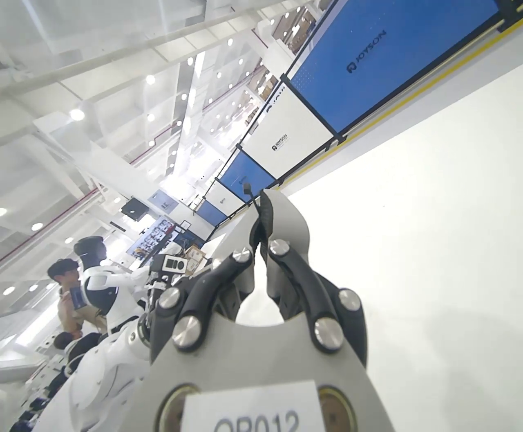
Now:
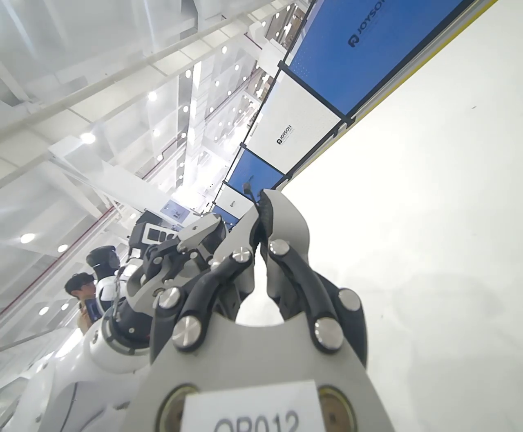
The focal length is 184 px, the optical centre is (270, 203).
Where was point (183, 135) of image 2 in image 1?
[178, 123]
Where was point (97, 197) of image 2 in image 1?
[80, 177]
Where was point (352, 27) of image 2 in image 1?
[351, 55]
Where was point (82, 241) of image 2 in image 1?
[59, 221]
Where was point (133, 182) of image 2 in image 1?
[121, 167]
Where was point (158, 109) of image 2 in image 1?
[154, 93]
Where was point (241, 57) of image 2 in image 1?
[246, 52]
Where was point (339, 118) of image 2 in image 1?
[332, 135]
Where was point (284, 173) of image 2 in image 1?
[276, 178]
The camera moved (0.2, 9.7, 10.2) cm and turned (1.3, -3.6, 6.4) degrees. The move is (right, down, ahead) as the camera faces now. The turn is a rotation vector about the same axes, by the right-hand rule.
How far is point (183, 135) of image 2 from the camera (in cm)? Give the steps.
Same point in image 1: (178, 123)
Lens distortion: small
Without the rotation = (178, 123) rotated by (-1.3, 3.6, -6.4) degrees = (185, 140)
Parallax in y = 140 - 135 = 5 px, too small to triangulate
Depth by eye ≈ 533.0 cm
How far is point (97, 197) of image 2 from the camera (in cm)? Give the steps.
Same point in image 1: (80, 177)
Lens distortion: small
Without the rotation = (80, 177) rotated by (-1.3, 3.6, -6.4) degrees = (101, 202)
Parallax in y = 202 - 197 = 5 px, too small to triangulate
Depth by eye ≈ 398.9 cm
